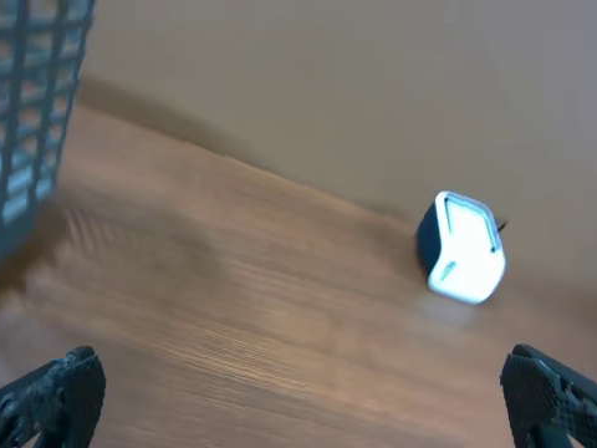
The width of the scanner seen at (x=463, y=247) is 11.5 cm.
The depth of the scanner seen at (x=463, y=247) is 48.9 cm.
